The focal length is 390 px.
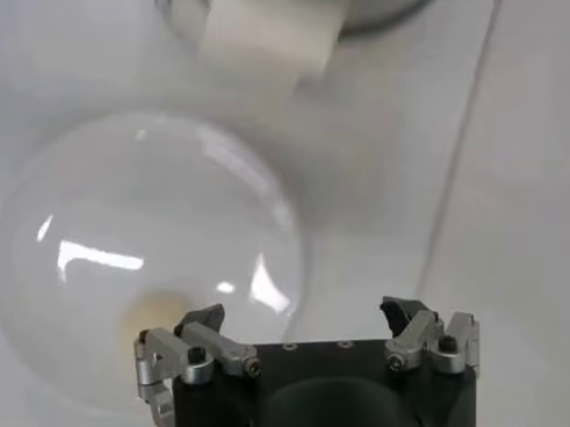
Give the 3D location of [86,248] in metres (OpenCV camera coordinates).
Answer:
(-0.198, 0.035, 0.382)

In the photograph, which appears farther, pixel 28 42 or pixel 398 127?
pixel 398 127

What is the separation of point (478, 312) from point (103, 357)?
1.415 ft

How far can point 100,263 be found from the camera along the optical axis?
0.386 m

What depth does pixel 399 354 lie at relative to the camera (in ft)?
0.489

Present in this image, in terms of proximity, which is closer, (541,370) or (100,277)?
(100,277)

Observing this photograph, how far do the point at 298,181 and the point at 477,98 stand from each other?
0.785 ft

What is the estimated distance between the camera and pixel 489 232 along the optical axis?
46.6 cm

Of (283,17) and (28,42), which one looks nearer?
(283,17)

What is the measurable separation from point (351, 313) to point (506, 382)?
0.762ft

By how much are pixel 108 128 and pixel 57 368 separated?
0.804 feet

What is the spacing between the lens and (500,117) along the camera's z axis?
46.0 centimetres

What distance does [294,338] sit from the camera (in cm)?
42.9

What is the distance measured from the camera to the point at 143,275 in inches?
15.51

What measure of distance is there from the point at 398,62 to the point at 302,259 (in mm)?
248

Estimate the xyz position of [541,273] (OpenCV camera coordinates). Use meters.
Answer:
(0.326, 0.076, 0.485)

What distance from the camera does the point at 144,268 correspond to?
0.394 metres

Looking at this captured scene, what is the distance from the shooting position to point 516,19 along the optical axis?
46.0 cm

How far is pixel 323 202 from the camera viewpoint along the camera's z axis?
1.402 feet

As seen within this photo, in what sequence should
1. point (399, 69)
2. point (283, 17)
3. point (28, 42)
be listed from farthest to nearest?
1. point (399, 69)
2. point (28, 42)
3. point (283, 17)

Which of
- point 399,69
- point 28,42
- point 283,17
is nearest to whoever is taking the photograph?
point 283,17

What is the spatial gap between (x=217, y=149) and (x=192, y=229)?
87 millimetres

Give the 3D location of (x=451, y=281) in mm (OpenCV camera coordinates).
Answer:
(199, 81, 459)
